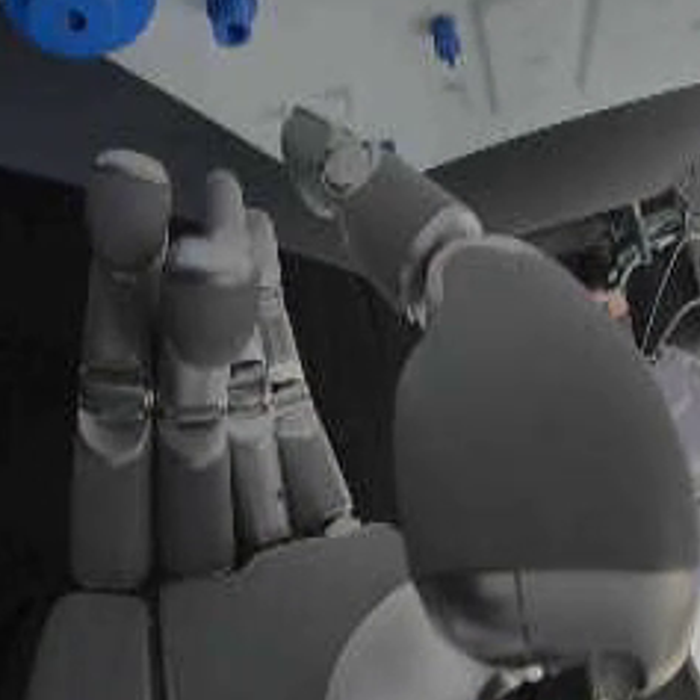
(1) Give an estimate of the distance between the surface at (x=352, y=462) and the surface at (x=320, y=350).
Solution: 32.3 cm
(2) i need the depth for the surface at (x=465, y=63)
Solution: 20.7 cm
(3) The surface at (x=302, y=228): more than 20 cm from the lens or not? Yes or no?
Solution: Yes
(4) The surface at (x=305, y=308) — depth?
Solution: 114.4 cm
